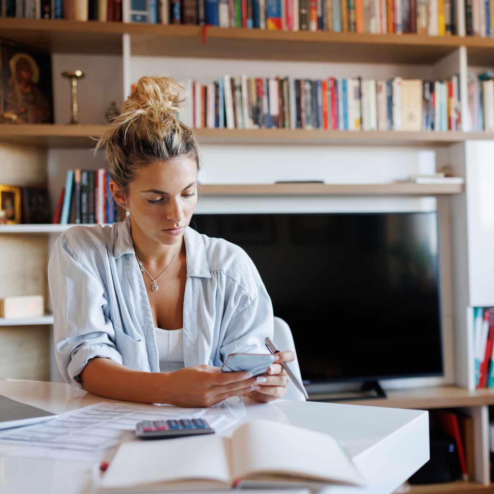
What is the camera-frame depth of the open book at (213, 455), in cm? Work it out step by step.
Edges: (95, 479), (360, 473)
Physical span parallel to the image plane ≈ 29.2 cm
Apparent span = √((360 - 95)² + (479 - 473)²) = 265 px
Focal length ≈ 620 px
Distance = focal length × physical span / apparent span = 620 × 29.2 / 265 = 68.3 cm
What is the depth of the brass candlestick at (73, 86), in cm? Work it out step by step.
Edges: (67, 70), (77, 123)
Physical span parallel to the image plane ≈ 22.1 cm
Apparent span = √((77 - 67)² + (123 - 70)²) = 54 px
Distance = focal length × physical span / apparent span = 620 × 22.1 / 54 = 253.7 cm
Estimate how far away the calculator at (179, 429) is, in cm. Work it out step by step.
Edges: (134, 432), (213, 429)
Physical span parallel to the image plane ≈ 10.6 cm
Apparent span = √((213 - 134)² + (432 - 429)²) = 79 px
Distance = focal length × physical span / apparent span = 620 × 10.6 / 79 = 83.2 cm
